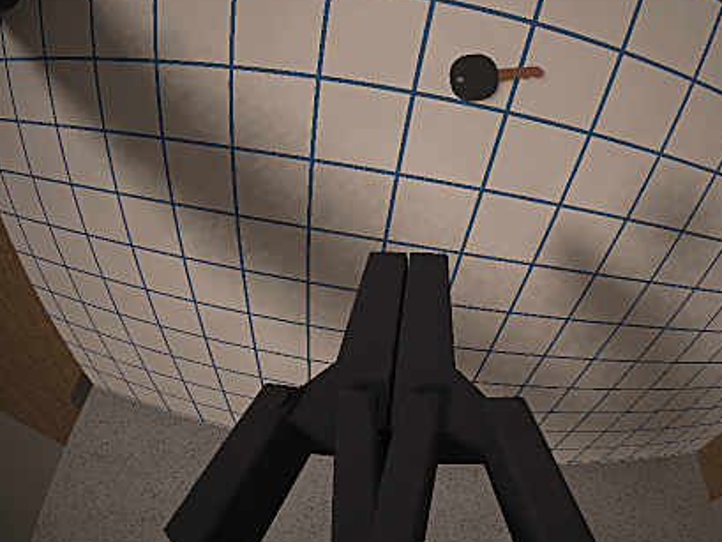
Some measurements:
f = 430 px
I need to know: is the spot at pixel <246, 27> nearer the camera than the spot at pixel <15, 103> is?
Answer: yes
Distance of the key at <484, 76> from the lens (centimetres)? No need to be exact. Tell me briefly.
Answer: I'd estimate 20cm.
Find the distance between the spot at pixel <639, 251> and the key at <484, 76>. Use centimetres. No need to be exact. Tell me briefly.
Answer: I'd say 18cm.
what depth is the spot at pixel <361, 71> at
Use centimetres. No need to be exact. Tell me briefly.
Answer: Maybe 21cm.
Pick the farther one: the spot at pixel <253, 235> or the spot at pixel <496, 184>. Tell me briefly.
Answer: Farther: the spot at pixel <253, 235>
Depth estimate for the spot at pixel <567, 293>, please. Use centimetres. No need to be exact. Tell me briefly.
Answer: Looks like 30cm.
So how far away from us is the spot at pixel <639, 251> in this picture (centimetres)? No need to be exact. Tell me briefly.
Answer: Roughly 26cm.
